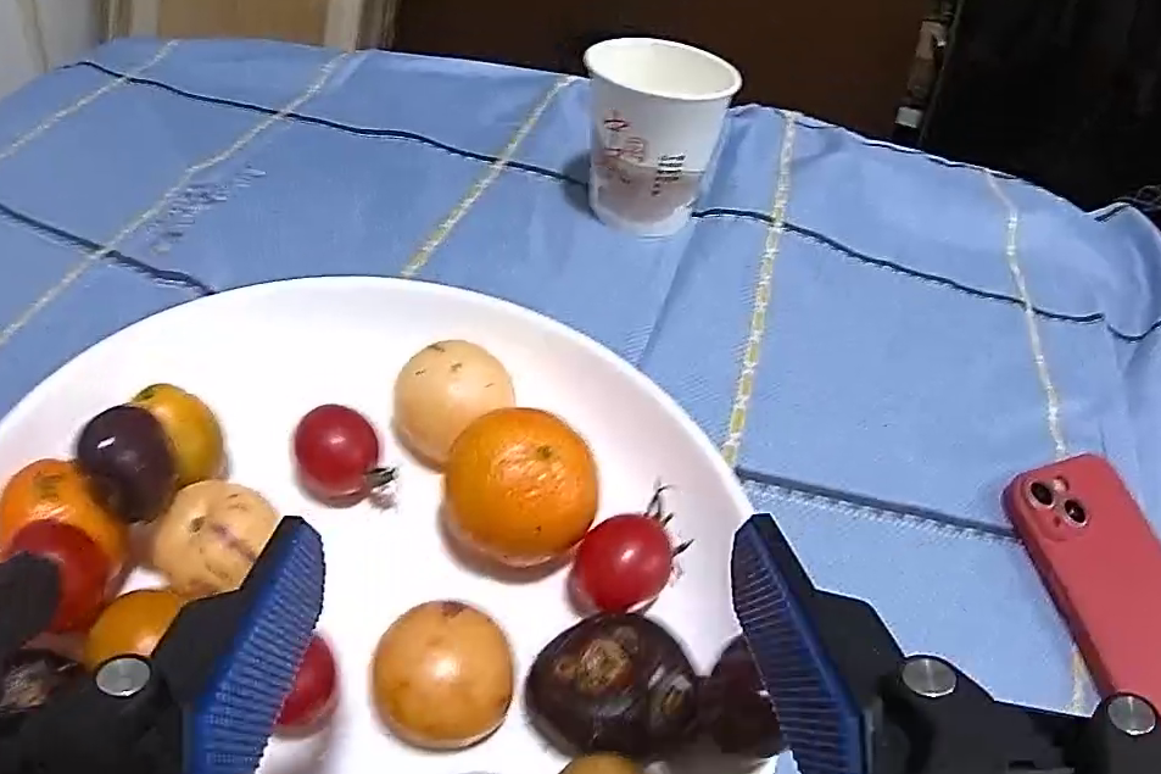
Question: If some code reports x(the round orange fruit located at (441, 672)) > x(the dark purple plum) for this photo, which way across the image, left or right, does its x-axis run?
Answer: Left.

Question: After the wrist spins the camera 360 degrees about its viewing axis, where does the red phone appear, right or left?
Answer: Right.

Question: Would a depth camera at this viewpoint give the dark chestnut a lesser depth reading than the paper cup?
Answer: Yes.

Question: If the arm must stay on the far side of the paper cup from the round orange fruit located at (441, 672), which side of the paper cup should it be on, left or right?
Answer: Right.

Question: After rotating the image a quarter turn to the right, would the red phone sit above or below the dark chestnut?
Answer: Below.

Question: If the camera focused exactly on the round orange fruit located at (441, 672), would the paper cup be blurred because it lies behind the focus or in front of the focus?
Answer: Behind the focus.

